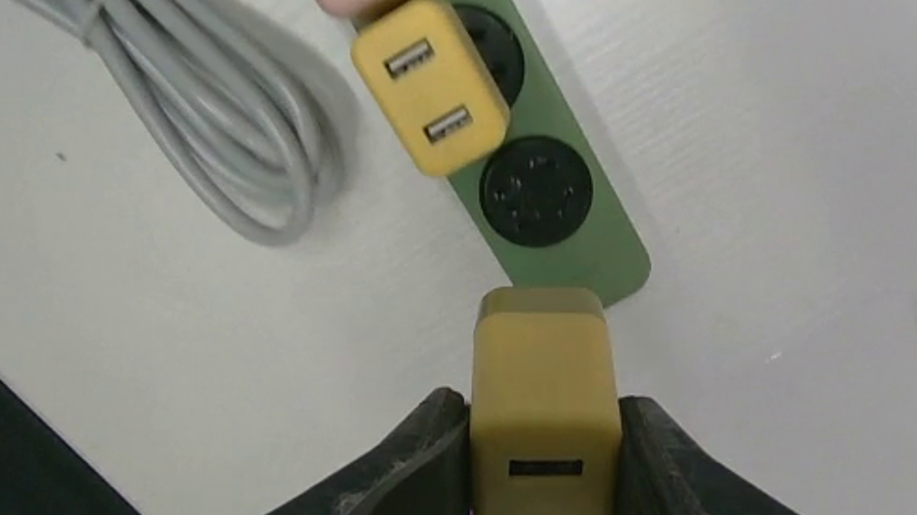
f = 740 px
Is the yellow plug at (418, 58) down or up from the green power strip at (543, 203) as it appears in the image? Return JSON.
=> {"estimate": "up"}
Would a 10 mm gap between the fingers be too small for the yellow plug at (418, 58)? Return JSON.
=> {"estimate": true}
